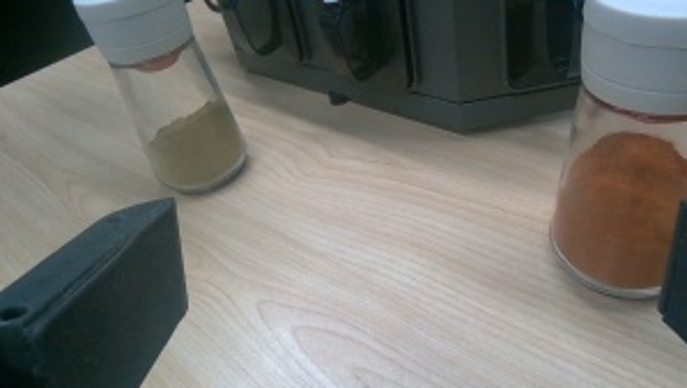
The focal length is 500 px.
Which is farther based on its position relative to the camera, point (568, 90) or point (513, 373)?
point (568, 90)

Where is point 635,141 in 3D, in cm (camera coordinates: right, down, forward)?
(11.7, -2.1, 19.2)

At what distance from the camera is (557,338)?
24.0 centimetres

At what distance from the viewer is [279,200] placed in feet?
1.23

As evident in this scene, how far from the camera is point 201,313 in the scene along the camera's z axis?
30.3 cm

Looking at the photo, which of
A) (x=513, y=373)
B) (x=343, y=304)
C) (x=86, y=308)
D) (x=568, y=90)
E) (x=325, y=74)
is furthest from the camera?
(x=325, y=74)

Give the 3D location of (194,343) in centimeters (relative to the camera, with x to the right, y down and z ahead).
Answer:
(-8.3, 8.3, 28.6)

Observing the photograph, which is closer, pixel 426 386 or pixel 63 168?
pixel 426 386

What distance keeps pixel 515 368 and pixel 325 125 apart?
0.28 metres

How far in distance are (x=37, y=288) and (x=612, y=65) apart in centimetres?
18.7

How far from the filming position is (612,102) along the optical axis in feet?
0.61

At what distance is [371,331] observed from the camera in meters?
0.27

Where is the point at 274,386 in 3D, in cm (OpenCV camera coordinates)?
(-3.4, 9.6, 25.3)

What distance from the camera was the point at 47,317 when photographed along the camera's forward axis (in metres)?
0.06

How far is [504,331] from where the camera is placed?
249mm

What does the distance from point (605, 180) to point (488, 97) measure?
157 millimetres

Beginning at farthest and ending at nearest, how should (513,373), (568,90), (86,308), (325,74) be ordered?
(325,74)
(568,90)
(513,373)
(86,308)

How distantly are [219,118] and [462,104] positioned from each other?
6.87 inches

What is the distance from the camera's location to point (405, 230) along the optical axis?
0.32 metres

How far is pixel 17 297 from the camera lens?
0.209ft

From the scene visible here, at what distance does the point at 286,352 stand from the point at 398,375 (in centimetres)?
6.2

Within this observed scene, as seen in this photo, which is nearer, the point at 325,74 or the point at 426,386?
the point at 426,386

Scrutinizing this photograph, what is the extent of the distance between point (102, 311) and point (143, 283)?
1.0 centimetres
